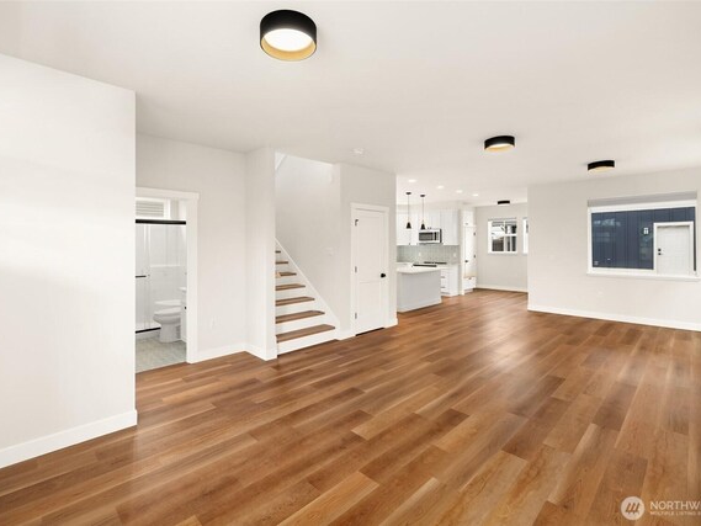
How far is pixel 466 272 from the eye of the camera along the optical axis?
10910mm

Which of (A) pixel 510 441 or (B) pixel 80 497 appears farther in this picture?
(A) pixel 510 441

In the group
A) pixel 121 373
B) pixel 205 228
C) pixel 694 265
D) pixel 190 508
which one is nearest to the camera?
pixel 190 508

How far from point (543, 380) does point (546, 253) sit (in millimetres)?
4553

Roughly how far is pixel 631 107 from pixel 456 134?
1.61 metres

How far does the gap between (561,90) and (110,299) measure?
4127 mm

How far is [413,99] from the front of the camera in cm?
303

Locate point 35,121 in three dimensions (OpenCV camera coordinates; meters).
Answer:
(-2.26, -1.01, 2.32)

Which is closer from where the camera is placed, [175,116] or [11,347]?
[11,347]

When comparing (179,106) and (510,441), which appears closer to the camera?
(510,441)

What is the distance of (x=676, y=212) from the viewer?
6.41m

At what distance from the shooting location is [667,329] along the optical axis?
6.03 metres

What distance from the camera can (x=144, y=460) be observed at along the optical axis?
2280mm

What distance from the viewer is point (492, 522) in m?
1.78

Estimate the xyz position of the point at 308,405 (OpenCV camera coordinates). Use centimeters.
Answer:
(-39, 132, 308)

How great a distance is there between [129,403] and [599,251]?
8515 mm

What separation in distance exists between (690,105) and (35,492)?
6.06 m

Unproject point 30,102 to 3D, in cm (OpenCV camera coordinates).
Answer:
(-228, -114, 231)

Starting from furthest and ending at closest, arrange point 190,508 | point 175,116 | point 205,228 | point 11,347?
1. point 205,228
2. point 175,116
3. point 11,347
4. point 190,508

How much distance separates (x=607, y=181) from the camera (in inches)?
262

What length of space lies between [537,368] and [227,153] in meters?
4.79

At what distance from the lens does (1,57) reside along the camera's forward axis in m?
2.21

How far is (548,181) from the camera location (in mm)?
7109
